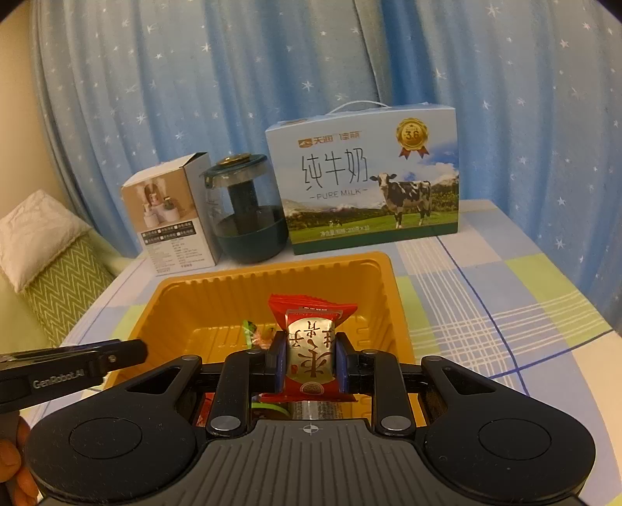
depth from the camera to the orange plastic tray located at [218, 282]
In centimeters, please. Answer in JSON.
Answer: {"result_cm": 32.0}
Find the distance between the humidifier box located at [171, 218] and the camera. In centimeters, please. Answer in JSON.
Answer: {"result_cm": 44.3}
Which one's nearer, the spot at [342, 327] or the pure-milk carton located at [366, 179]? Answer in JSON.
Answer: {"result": "spot at [342, 327]"}
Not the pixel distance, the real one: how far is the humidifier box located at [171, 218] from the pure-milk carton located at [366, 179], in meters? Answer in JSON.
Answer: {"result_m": 0.317}
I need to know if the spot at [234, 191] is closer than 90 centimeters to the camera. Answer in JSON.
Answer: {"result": true}
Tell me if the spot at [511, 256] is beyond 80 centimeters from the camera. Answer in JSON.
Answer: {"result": false}
